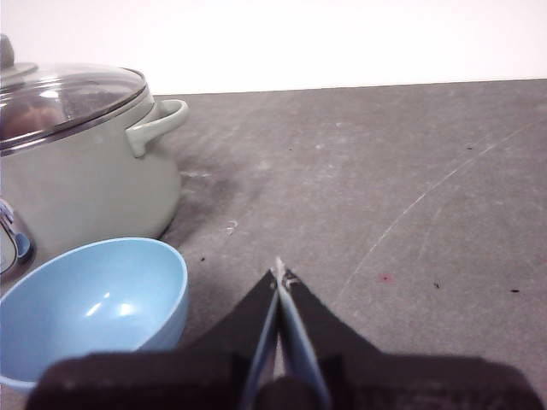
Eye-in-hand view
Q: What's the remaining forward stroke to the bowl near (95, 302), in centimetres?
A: Around 12.4 cm forward.
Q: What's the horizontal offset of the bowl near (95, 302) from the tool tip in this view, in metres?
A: For the bowl near (95, 302): 0.136 m to the left.
